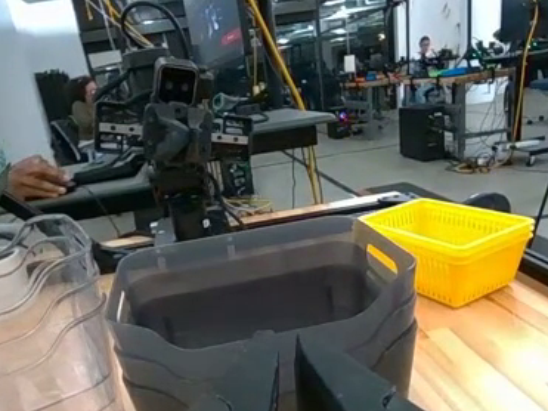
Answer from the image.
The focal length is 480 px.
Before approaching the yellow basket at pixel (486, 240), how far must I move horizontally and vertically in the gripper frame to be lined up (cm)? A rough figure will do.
right by 22 centimeters / down by 8 centimeters
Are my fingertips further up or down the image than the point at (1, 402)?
up
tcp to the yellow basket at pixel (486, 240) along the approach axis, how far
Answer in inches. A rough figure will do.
13 inches
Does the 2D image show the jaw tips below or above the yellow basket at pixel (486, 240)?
below
